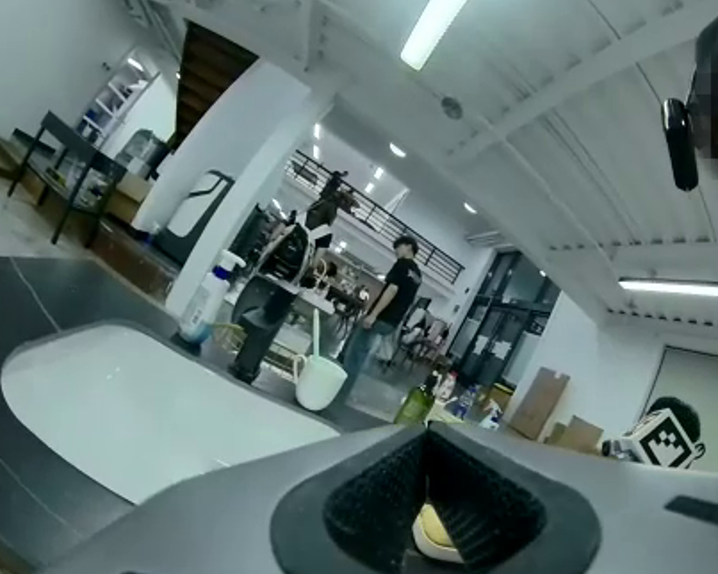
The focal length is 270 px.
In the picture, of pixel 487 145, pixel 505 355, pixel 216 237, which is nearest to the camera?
pixel 487 145

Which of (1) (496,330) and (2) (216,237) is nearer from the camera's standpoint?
(2) (216,237)

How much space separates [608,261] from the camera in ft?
6.753

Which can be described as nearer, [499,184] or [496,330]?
[499,184]

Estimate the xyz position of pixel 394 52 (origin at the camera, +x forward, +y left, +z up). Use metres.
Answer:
(1.861, -0.204, 2.001)

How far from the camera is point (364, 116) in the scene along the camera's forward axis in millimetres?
2554

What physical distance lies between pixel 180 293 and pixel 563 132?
3.458m

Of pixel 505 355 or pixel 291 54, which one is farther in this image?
pixel 505 355

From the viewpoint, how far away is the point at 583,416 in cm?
291.8

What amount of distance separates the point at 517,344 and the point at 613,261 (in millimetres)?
2956

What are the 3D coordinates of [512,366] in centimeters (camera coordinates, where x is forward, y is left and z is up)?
(456.0, -293.7, -158.8)

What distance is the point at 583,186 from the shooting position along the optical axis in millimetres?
1791

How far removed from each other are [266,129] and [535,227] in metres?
3.388

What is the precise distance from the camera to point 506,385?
4465mm

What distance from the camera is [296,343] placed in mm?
2272

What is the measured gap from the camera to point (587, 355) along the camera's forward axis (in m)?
3.309

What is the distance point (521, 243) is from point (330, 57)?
303.5 cm

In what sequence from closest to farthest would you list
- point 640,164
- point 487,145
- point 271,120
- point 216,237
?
1. point 640,164
2. point 487,145
3. point 216,237
4. point 271,120

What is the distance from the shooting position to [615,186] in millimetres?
1518

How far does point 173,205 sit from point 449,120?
294.3cm

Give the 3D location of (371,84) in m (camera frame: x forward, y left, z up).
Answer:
(2.398, -0.041, 2.069)

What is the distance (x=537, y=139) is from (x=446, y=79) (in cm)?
92.3

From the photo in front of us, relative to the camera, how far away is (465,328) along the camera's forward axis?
5.409 meters
